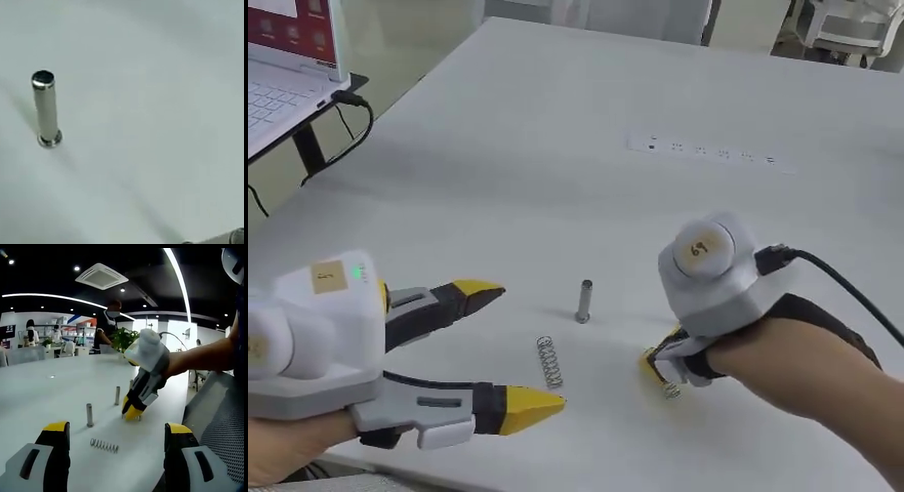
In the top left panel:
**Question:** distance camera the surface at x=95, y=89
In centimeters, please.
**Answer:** The depth is 19 cm.

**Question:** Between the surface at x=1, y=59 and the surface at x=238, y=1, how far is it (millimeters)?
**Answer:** Around 516 mm.

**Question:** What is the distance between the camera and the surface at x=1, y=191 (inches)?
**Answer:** Maybe 5 in.

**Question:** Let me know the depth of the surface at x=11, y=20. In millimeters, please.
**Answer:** Approximately 241 mm.

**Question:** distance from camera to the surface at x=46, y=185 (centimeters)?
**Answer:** I'd say 14 cm.

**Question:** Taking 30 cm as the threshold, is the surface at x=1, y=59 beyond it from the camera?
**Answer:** no

